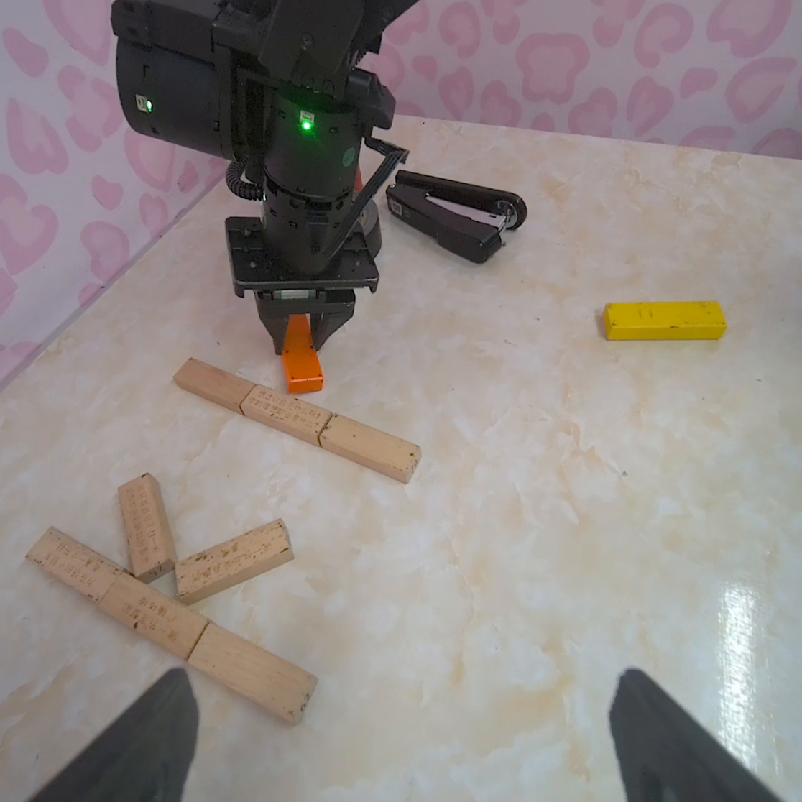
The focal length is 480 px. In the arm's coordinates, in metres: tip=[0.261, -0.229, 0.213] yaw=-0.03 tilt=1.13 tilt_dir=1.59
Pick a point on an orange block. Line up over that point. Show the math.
Orange block: at (304, 369)
Spot straight below the gripper: (443, 770)
Offset right in the picture: about -0.100 m
Offset up in the picture: about 0.255 m
Picture right, in the arm's axes = (cos(yaw), sin(yaw)) = (cos(-0.03), sin(-0.03)) = (1.000, -0.030)
Picture up, in the arm's axes = (-sin(yaw), cos(yaw)) = (0.030, 1.000)
Move = offset right * picture right + offset up * picture up = -0.100 * (1.000, -0.030) + 0.255 * (0.030, 1.000) = (-0.092, 0.258) m
New position = tip + move = (0.261, -0.229) + (-0.092, 0.258) = (0.169, 0.029) m
Length of the move = sqrt((-0.092)^2 + 0.258^2) = 0.274 m
Lined up before moving (within 0.02 m)? 0.274 >= 0.02, so no
